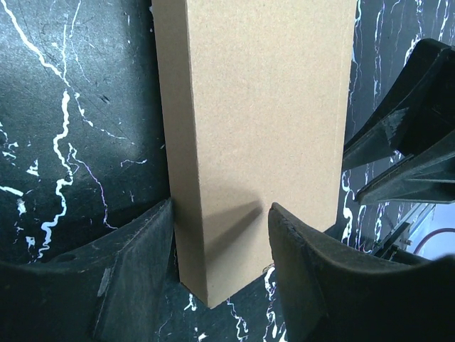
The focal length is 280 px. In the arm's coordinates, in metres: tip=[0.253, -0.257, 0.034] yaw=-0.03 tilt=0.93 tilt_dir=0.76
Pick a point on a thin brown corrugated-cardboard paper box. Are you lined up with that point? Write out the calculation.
Thin brown corrugated-cardboard paper box: pixel (254, 70)
Going straight down, the gripper lands at: (218, 208)
Gap right in the picture ≈ 0.011 m
Gap up in the picture ≈ 0.068 m
Picture right, in the arm's axes = (cos(yaw), sin(yaw)) = (cos(-0.03), sin(-0.03)) = (1.000, -0.030)
Picture up, in the arm's axes = (-sin(yaw), cos(yaw)) = (0.030, 1.000)
Move = gap right × picture right + gap up × picture up = 0.011 × (1.000, -0.030) + 0.068 × (0.030, 1.000) = (0.013, 0.068) m
New position = tip + move = (0.253, -0.257) + (0.013, 0.068) = (0.266, -0.189) m
Length of the move = √(0.013² + 0.068²) = 0.069 m
Lined up (within 0.02 m)? 0.069 ≥ 0.02, so no
